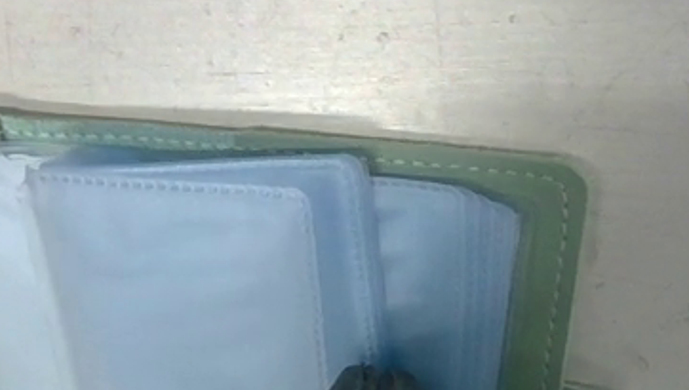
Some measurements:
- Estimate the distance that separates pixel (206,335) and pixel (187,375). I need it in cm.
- 1.0 cm
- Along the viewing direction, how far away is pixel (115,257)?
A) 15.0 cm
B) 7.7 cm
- A
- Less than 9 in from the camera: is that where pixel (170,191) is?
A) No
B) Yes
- B
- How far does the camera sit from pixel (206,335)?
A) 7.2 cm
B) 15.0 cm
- B
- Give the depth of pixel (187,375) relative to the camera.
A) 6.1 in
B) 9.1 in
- A
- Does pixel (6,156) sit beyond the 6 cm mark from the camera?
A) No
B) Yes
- B
